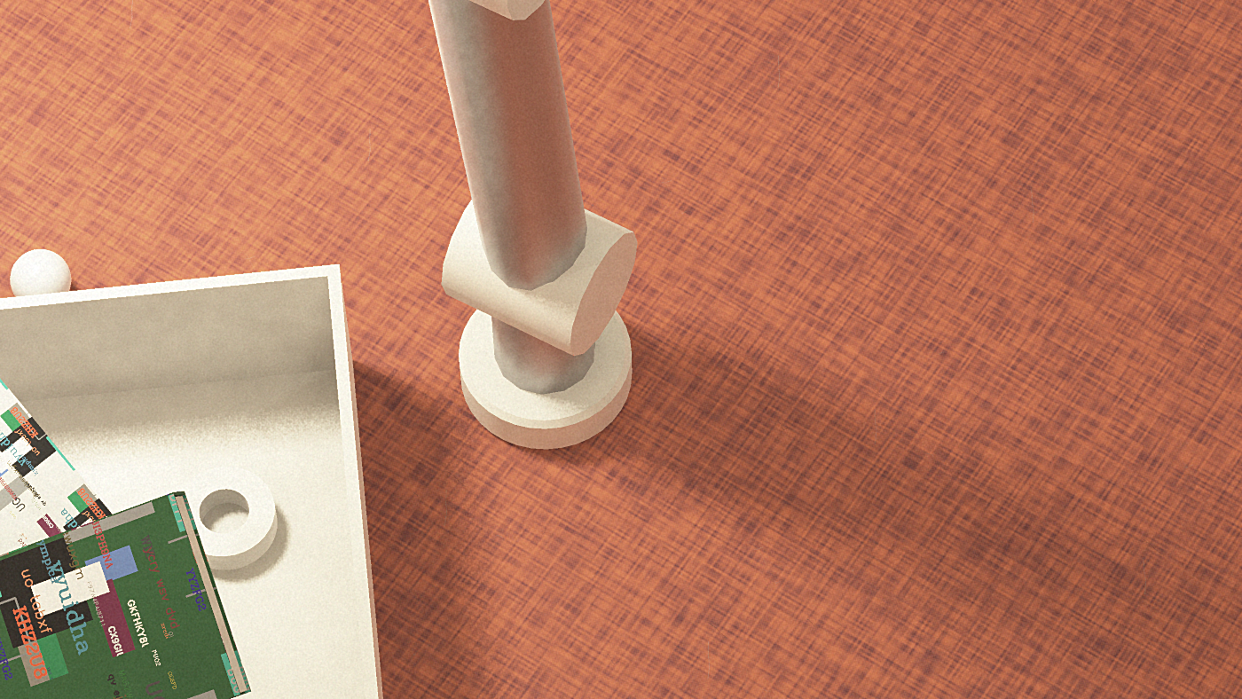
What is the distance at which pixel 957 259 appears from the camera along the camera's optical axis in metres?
2.77

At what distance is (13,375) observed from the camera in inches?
106.03

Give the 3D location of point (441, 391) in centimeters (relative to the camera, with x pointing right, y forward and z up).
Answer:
(-11.7, 272.5, -2.7)

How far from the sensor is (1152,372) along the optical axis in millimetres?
2725

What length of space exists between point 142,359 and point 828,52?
52.0cm

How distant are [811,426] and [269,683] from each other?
0.39 meters

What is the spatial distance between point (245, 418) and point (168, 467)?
60mm

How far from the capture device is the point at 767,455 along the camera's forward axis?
2698 millimetres

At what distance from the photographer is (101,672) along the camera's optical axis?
2.47m

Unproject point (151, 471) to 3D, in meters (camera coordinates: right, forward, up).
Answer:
(-0.302, 2.695, -0.078)

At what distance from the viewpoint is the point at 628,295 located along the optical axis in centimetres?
276.0

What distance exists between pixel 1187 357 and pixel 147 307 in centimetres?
67.4

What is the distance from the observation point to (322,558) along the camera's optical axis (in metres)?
2.66

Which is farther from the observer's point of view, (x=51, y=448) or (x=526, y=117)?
(x=51, y=448)

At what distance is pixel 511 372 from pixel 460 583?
13.9cm

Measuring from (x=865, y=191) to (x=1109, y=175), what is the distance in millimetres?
164

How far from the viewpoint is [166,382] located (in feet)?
8.93

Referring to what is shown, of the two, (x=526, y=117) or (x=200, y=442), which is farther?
(x=200, y=442)

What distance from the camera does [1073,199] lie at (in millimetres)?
2793

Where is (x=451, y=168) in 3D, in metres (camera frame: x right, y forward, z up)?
(-0.114, 2.812, 0.122)
